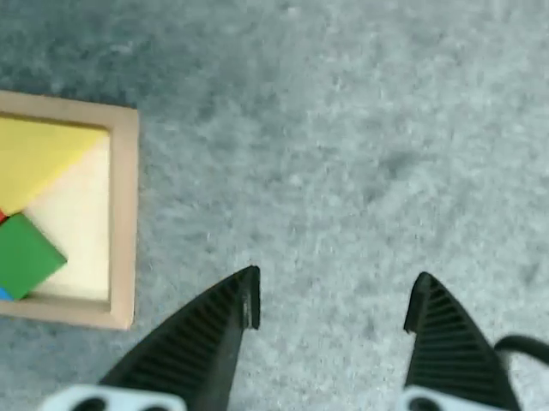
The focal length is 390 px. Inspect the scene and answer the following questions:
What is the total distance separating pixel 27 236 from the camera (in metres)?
0.203

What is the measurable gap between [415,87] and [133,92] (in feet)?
0.450

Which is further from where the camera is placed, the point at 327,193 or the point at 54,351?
the point at 54,351

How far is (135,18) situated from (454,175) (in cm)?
17.3

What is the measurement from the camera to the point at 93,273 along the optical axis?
0.213m

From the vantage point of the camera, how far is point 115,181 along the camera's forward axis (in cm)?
19.6

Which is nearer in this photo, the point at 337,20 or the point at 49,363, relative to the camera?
the point at 337,20

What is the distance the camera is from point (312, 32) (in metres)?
0.181

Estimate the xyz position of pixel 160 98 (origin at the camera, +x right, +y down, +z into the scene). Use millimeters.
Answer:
(-61, -53, 190)

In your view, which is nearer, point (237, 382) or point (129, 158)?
point (129, 158)

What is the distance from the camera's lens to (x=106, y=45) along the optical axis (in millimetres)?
184

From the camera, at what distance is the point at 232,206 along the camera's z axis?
204 mm

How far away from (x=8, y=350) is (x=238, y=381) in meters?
0.138

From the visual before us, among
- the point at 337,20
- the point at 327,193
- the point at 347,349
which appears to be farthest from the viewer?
the point at 347,349

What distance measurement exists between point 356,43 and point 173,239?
0.447 feet

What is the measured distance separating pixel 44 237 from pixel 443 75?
220 millimetres

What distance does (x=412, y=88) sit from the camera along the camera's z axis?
0.615ft

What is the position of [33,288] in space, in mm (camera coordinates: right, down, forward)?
(-138, 45, 212)

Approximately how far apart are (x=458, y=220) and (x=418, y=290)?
10.5 cm

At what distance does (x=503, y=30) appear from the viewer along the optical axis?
180 mm

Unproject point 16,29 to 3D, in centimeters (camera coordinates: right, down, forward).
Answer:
(-12.8, -8.4, 18.3)

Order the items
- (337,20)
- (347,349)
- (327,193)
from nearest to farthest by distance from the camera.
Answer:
(337,20)
(327,193)
(347,349)

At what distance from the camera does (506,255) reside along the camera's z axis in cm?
20.9
